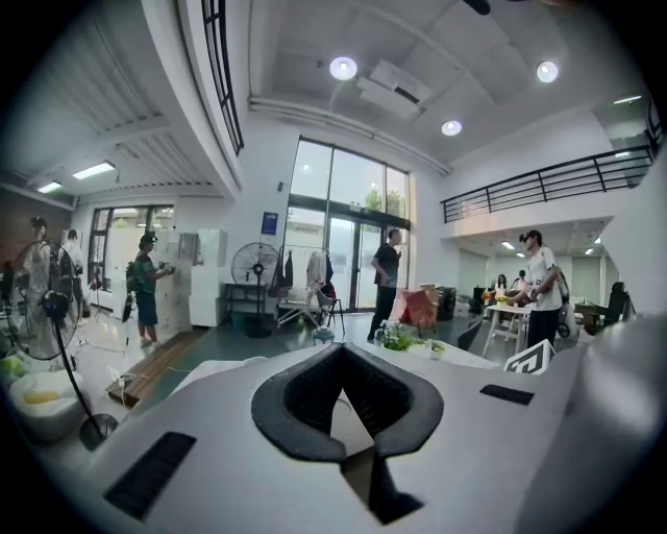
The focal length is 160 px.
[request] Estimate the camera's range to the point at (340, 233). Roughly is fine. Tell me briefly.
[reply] That's 3.8 metres.
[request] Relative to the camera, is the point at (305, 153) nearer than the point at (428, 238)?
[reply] Yes.
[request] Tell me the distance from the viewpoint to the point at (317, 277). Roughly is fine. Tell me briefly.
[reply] Maybe 3.0 metres.
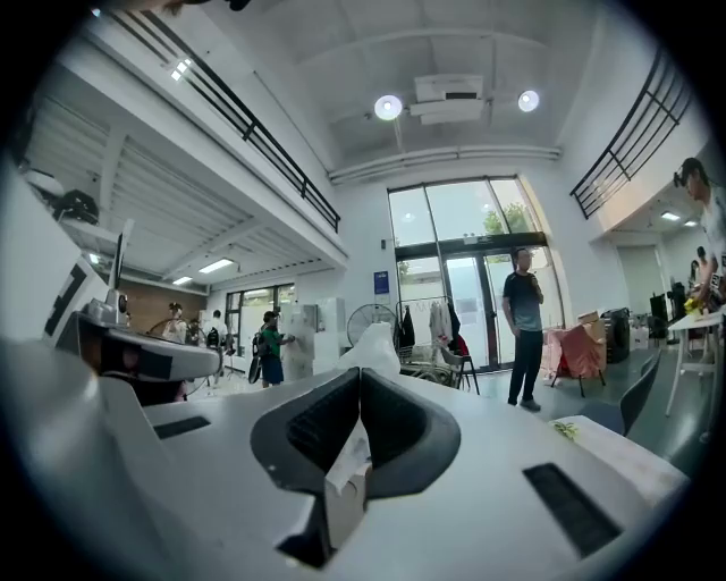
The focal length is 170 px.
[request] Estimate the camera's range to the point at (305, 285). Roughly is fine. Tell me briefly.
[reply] That's 4.0 metres.
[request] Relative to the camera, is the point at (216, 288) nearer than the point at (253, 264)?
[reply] No.
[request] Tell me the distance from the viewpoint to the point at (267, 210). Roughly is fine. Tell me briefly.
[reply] Maybe 1.7 metres.
